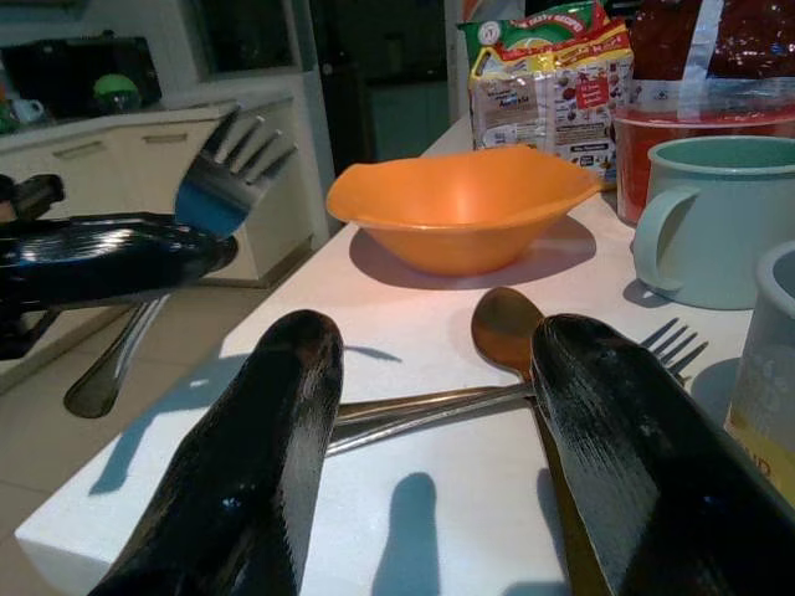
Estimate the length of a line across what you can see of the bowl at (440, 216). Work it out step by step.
Physical size ~ 12.9 cm
Opposite edges: (360, 226), (582, 200)
Apparent size = sqrt((582 - 360)**2 + (226 - 200)**2) = 224 px
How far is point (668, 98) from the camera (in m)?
0.423
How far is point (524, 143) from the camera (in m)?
0.465
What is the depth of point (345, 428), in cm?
21.5
